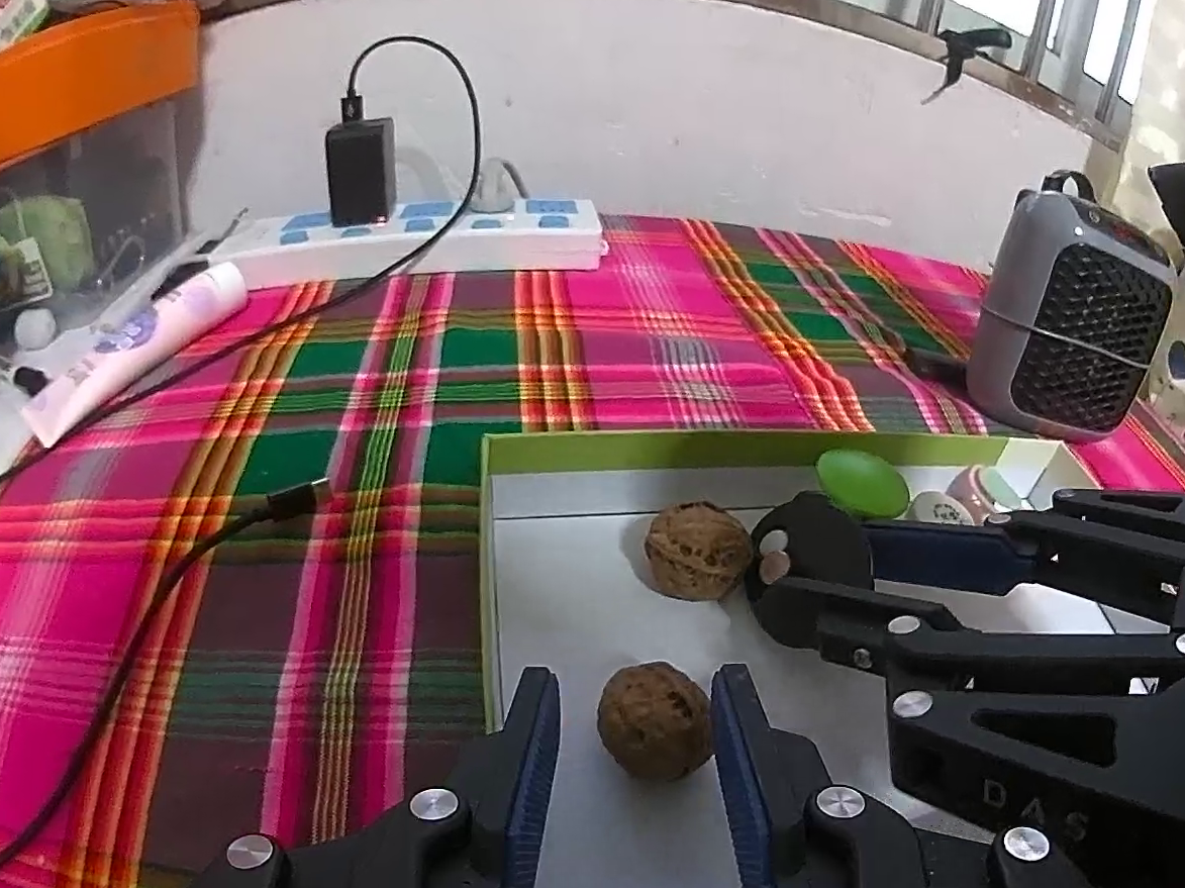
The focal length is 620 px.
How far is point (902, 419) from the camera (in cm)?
28.0
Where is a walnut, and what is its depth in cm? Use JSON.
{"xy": [653, 712], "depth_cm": 13.5}
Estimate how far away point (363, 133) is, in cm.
28.7
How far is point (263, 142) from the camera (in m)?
0.39
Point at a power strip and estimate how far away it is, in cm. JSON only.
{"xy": [540, 233], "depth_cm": 33.8}
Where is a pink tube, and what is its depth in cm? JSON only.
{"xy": [125, 352], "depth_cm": 22.5}
